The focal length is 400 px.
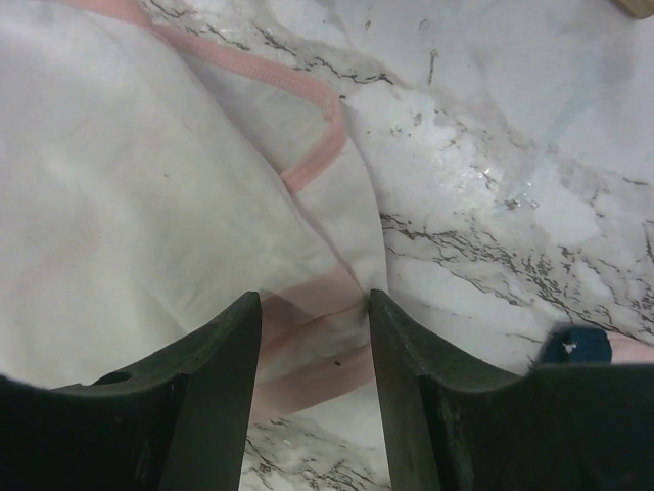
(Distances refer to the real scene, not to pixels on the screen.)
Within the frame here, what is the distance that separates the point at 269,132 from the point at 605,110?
11.7 cm

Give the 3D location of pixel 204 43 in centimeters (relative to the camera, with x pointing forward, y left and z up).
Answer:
(14.1, 4.4, 7.2)

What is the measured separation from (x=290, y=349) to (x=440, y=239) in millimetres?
73

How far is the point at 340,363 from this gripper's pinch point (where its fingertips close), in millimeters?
32

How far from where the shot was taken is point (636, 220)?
0.468 ft

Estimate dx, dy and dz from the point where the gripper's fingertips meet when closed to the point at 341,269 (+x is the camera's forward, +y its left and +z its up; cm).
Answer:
(0.4, -1.1, 1.1)

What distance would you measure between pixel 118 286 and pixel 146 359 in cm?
8.8

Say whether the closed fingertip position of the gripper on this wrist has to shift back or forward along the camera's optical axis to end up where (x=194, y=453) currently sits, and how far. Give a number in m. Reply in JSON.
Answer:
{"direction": "back", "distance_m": 0.072}

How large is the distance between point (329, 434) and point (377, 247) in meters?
0.087

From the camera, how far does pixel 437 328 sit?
15.9cm

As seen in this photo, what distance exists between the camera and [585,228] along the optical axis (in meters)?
0.145

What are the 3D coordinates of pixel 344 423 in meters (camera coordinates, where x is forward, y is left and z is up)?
(0.172, -0.007, -0.076)

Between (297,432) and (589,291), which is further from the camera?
(297,432)

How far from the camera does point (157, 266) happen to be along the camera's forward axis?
0.519 feet

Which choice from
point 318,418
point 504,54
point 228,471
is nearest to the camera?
point 228,471

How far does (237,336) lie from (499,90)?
118 mm

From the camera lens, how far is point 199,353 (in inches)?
3.49

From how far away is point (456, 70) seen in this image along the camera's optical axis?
5.38 inches

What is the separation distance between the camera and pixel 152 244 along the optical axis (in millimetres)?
156

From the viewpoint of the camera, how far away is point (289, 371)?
164 mm

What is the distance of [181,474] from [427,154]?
0.396 ft

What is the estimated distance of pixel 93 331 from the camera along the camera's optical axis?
0.167m

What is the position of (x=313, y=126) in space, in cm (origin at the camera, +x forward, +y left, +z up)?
(14.4, 0.6, 4.4)

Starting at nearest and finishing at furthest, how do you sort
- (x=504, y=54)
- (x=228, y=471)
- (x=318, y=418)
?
(x=228, y=471) < (x=504, y=54) < (x=318, y=418)

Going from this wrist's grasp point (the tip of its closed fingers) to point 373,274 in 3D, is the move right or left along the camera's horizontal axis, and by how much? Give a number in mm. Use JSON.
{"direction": "right", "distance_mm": 23}

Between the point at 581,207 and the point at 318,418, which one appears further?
the point at 318,418
